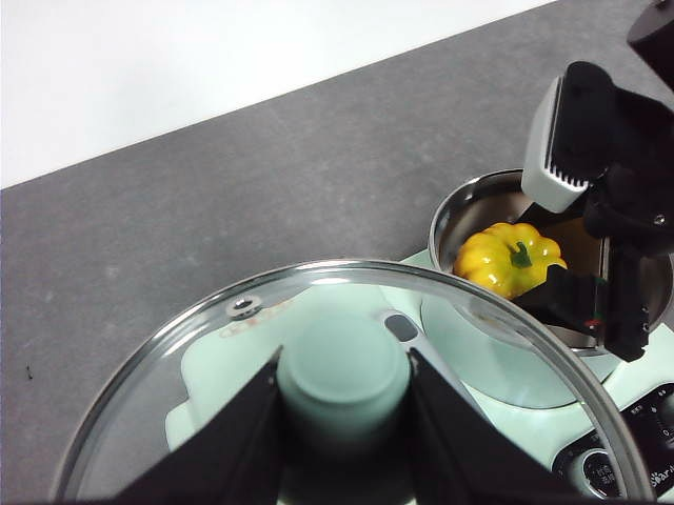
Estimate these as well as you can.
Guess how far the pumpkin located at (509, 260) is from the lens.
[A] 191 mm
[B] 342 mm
[B]
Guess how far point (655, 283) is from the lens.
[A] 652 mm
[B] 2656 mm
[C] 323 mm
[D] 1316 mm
[C]
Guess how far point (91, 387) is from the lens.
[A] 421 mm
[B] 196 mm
[A]
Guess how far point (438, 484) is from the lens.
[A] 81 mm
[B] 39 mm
[A]
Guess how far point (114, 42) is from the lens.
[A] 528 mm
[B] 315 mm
[A]
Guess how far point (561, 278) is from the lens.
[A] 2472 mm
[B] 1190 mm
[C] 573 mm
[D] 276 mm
[D]
